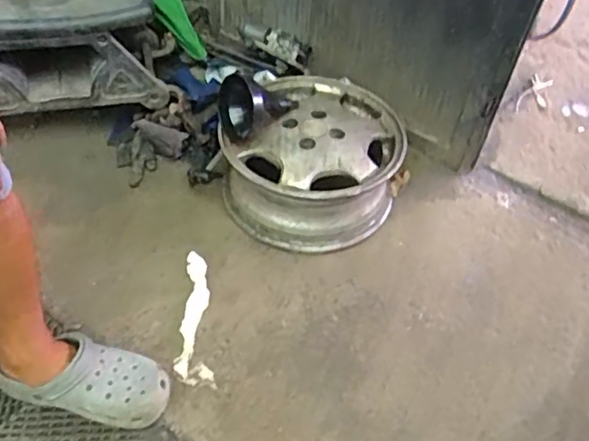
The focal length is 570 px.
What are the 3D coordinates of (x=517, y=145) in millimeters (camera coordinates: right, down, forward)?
(558, -188, 1424)

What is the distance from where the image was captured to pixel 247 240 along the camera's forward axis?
3.910 ft

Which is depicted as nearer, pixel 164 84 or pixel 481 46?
pixel 481 46

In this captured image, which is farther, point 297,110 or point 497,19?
point 297,110

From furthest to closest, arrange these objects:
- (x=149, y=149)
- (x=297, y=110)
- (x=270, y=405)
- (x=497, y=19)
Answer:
(x=149, y=149), (x=297, y=110), (x=497, y=19), (x=270, y=405)

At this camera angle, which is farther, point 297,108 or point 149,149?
point 149,149

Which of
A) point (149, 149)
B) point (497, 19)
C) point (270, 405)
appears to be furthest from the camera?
point (149, 149)

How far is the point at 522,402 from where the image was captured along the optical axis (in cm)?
102.7

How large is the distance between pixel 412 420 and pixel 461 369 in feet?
0.504

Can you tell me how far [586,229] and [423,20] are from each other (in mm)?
592

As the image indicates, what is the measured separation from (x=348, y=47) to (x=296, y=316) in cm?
66.8

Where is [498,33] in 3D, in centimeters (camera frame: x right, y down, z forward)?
(39.3, -35.9, 109.5)

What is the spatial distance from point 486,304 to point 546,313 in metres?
0.113

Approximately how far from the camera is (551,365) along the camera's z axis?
1.068 meters

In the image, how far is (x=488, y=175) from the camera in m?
1.378

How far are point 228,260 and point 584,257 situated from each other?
2.487ft

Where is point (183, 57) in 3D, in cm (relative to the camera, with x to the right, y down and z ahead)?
(-30.8, -45.4, 158.7)

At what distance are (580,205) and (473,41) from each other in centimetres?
48.3

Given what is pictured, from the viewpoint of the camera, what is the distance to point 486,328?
1111 mm

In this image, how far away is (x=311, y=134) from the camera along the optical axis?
116.6cm

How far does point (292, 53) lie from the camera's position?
1.399m

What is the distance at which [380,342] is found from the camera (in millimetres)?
1063

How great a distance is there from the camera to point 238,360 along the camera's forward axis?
101.4cm
